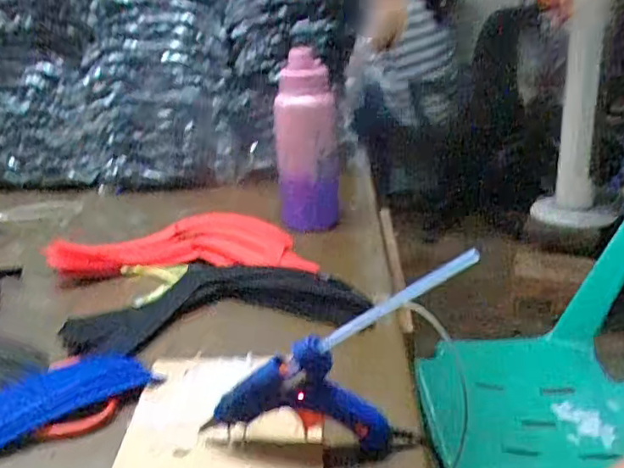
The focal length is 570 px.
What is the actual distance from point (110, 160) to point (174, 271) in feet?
1.20

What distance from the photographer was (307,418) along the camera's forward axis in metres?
0.44

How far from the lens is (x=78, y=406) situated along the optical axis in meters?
0.48

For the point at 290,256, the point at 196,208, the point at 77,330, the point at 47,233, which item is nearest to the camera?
the point at 77,330

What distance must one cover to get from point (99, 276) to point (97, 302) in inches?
1.28

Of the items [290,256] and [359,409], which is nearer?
[359,409]

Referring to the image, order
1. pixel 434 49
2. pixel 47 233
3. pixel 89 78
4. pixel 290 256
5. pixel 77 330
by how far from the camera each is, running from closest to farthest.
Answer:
pixel 77 330 → pixel 290 256 → pixel 47 233 → pixel 89 78 → pixel 434 49

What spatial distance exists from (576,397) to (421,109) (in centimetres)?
167.8

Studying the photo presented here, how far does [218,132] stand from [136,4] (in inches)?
9.77

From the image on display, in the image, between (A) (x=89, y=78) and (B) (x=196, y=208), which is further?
(B) (x=196, y=208)

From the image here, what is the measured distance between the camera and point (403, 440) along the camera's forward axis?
448mm

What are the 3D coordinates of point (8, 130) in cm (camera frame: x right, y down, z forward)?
(-52.5, -17.9, 99.6)

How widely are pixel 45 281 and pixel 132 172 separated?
0.829 feet

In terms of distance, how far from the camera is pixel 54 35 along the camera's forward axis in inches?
36.89

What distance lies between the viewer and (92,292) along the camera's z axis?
0.72 metres

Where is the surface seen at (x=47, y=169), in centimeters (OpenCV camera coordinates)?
(-46.9, -11.3, 101.7)

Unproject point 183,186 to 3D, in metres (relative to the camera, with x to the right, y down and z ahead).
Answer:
(-0.231, -0.085, 1.034)

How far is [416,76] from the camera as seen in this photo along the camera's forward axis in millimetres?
2334

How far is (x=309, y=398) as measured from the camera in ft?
1.39

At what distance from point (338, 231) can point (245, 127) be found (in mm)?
276

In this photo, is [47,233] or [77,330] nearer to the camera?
[77,330]

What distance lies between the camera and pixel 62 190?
104.1cm

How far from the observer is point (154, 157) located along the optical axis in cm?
99.6
